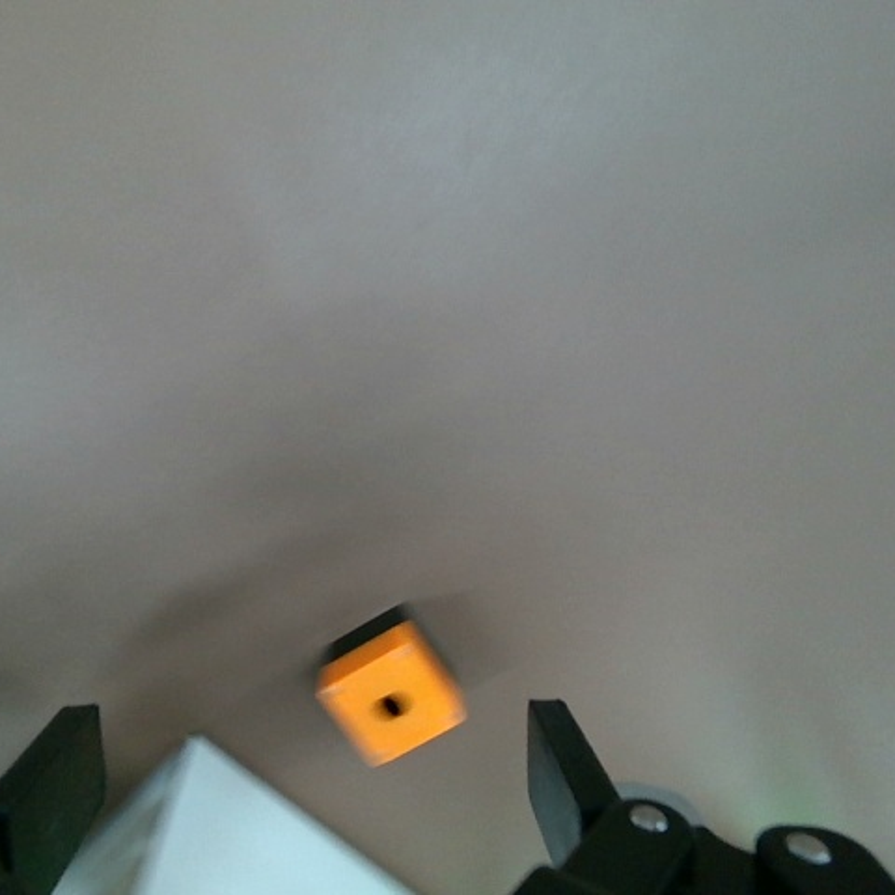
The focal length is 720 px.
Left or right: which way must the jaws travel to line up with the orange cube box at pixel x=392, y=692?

It's right for the orange cube box at pixel x=392, y=692.

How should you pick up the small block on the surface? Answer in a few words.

Grip it gently by opposite sides.

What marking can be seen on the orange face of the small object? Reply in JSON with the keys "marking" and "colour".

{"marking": "round spot or hole", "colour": "black"}

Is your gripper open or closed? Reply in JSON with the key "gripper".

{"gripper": "open"}

